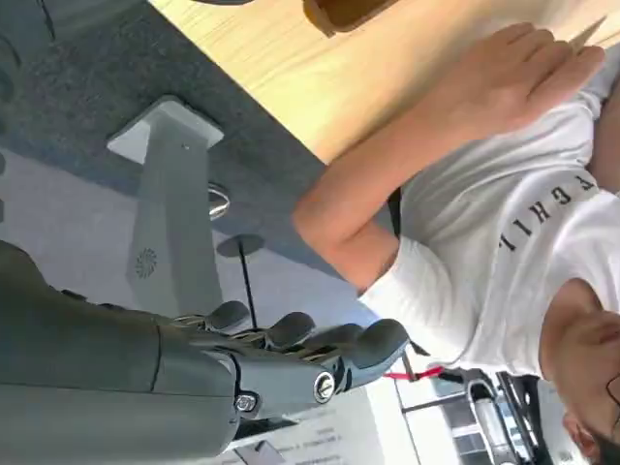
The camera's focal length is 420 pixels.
Input: Let me know the depth of point (x=406, y=98). Answer in feet.
Output: 1.5 ft
Input: Where along the depth axis is point (x=607, y=290), counting from the camera, in feet?
Output: 2.2 ft
Input: Depth to point (x=531, y=427), please. Answer in feet.
Output: 5.1 ft
Input: From where this photo was taken, how far away is point (x=186, y=146), in feet?
Output: 4.5 ft
Input: Along the viewing direction, how far away is point (x=179, y=230), in feet?
Output: 4.0 ft
Input: Could you work out the distance between point (x=406, y=98) and point (x=179, y=230), in feet?
Output: 3.0 ft
